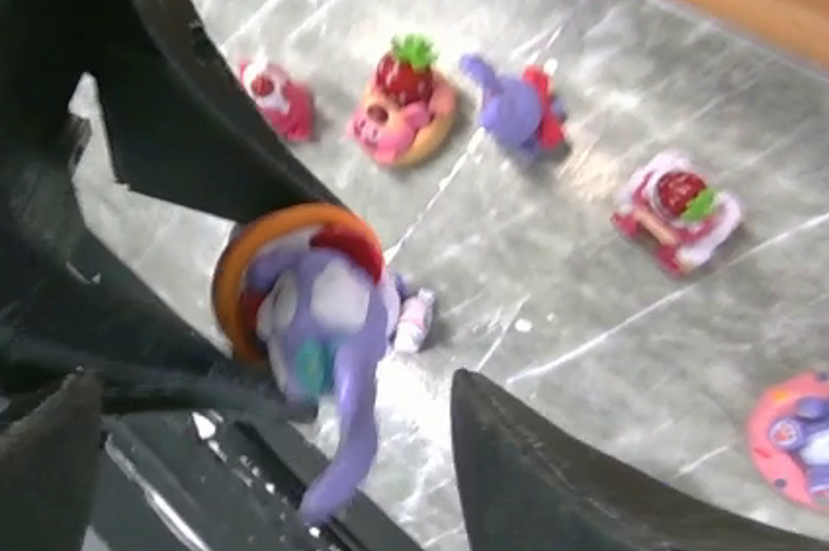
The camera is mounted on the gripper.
Which direction and how far sideways to align the fingertips with the small purple toy at (519,112) (mm)? Answer: Right by 108 mm
Would the small purple toy at (519,112) remain out ahead of the end effector after it moves 100 mm forward? (Y/N) Answer: Y
